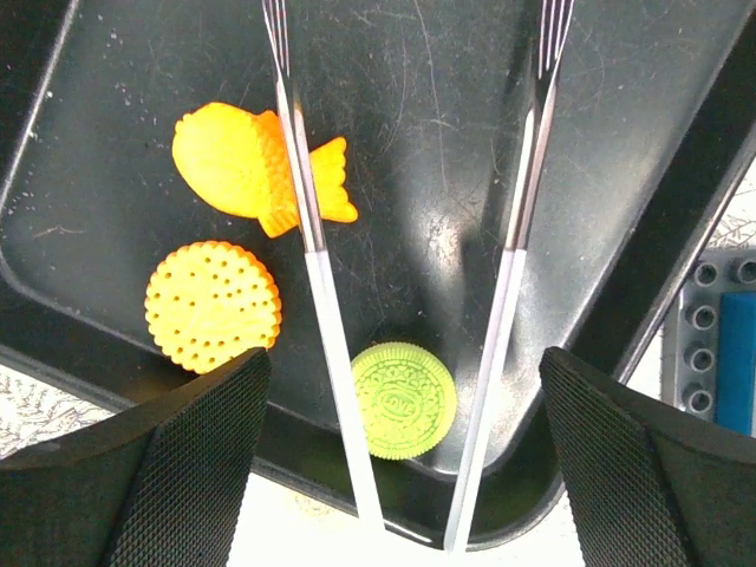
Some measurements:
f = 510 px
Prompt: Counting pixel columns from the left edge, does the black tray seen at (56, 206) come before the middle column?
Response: yes

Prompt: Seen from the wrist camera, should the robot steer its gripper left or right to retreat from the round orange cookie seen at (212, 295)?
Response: right

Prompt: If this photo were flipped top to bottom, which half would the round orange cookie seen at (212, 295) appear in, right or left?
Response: left

